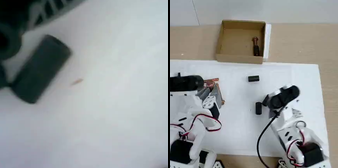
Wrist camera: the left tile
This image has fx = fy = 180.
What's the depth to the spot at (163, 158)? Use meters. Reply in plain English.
The depth is 0.200 metres.
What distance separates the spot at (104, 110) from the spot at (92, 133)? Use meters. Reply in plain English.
The distance is about 0.032 metres.
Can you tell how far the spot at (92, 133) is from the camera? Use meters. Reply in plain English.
0.212 metres or so.
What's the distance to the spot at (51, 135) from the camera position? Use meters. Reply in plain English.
Around 0.211 metres.
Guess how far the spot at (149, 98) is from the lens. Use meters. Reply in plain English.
0.229 metres.
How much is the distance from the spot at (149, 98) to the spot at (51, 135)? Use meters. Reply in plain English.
About 0.133 metres apart.
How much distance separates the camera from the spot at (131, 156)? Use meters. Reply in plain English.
It's roughly 0.201 metres from the lens.
